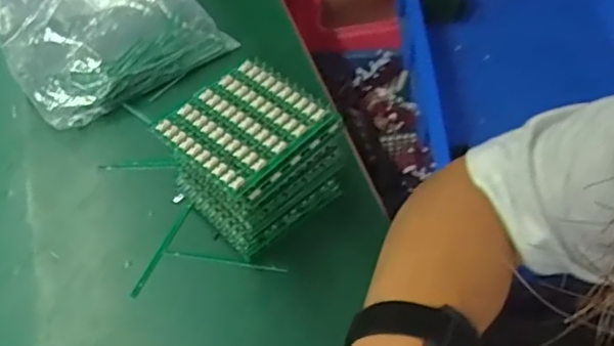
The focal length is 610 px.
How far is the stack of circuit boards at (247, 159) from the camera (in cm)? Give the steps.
Edges: (190, 204), (330, 106)
Physical span ≈ 11.7 cm
Apparent span = √((330 - 190)² + (204 - 106)²) = 171 px
Distance = focal length · physical span / apparent span = 610 · 11.7 / 171 = 41.7 cm
